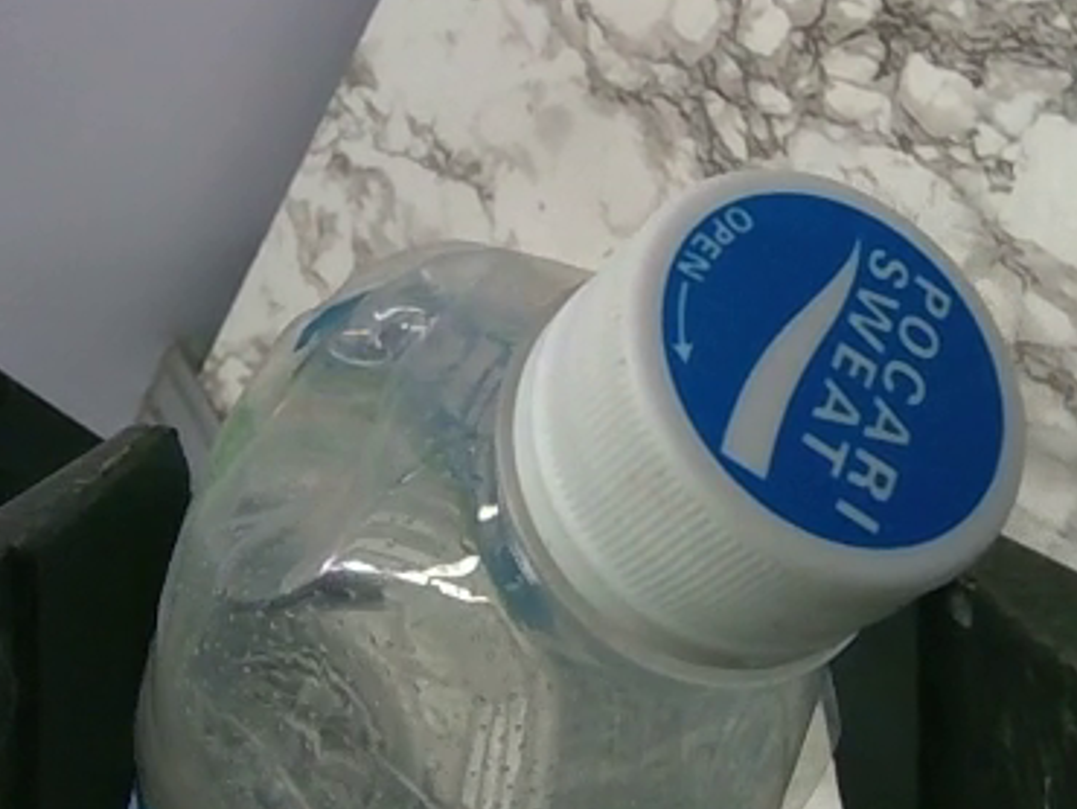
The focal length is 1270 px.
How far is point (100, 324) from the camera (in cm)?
81.3
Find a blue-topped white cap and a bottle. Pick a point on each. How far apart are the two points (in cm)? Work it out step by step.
Blue-topped white cap: at (764, 405), depth ≈ 8.6 cm
Bottle: at (577, 499), depth ≈ 9.2 cm
Difference in the image plane ≈ 1.4 cm
Depth difference = 9.2 - 8.6 = 0.6 cm
Distance = √(difference in the image plane² + depth difference²) = √(1.4² + 0.6²) = 1.5 cm
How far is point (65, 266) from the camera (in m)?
0.782
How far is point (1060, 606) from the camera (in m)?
0.090
